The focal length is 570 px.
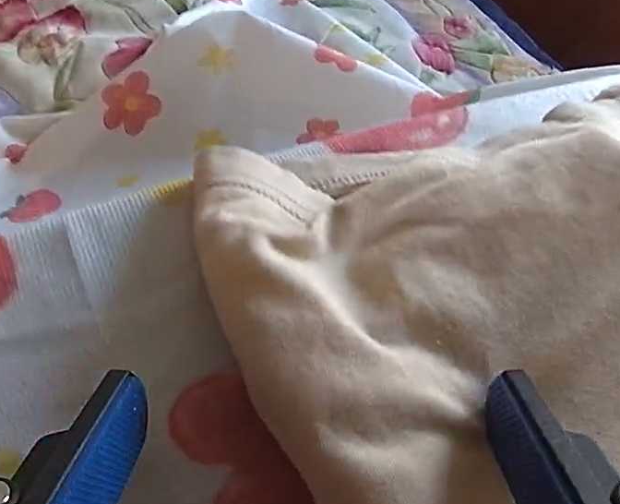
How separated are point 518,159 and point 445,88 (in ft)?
1.78

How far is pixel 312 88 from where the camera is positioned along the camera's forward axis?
425mm

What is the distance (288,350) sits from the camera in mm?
117

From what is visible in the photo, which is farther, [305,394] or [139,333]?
[139,333]

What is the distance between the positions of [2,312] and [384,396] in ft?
0.33

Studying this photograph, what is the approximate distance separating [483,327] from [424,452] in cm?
3.2

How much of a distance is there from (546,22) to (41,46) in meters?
1.17

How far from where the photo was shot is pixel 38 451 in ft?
0.28

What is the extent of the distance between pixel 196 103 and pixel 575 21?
3.707 ft

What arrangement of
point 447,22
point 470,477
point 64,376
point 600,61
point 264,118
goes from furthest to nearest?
point 600,61
point 447,22
point 264,118
point 64,376
point 470,477

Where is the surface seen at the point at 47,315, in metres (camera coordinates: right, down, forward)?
(-0.068, 0.017, 0.137)

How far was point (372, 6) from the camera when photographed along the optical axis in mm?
744

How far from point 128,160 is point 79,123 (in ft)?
0.22

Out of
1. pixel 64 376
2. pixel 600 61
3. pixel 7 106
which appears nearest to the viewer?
pixel 64 376

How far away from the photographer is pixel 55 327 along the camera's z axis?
5.33 inches

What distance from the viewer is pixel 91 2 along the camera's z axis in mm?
641

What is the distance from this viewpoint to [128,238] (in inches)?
6.08

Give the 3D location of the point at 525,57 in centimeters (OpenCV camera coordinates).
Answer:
(31.5, -28.3, 75.8)

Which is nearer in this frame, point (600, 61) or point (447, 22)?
point (447, 22)

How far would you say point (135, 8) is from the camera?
643mm

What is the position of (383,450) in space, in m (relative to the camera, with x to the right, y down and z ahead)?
(0.014, 0.039, 0.106)

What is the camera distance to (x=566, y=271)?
129mm

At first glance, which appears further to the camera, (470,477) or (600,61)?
(600,61)
